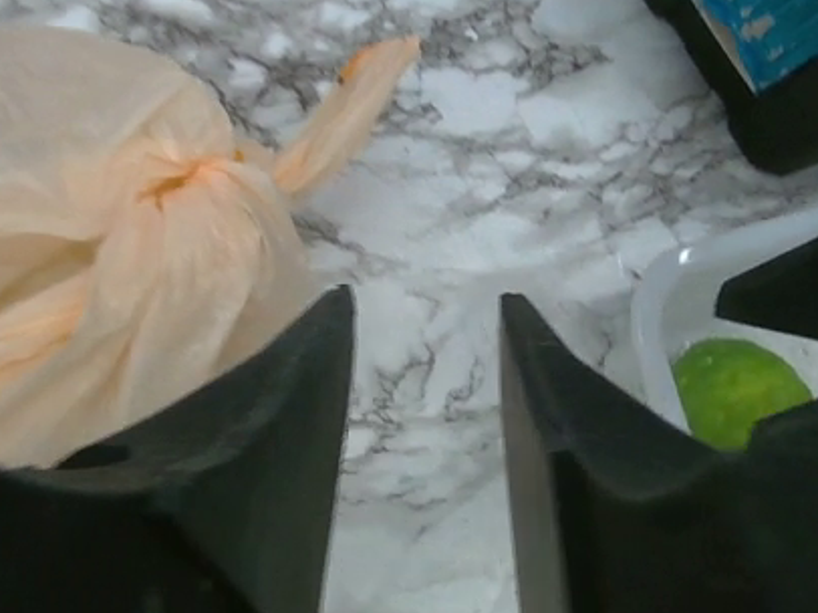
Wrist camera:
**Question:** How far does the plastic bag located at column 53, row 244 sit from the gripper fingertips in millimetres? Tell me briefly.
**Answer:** 133 mm in a straight line.

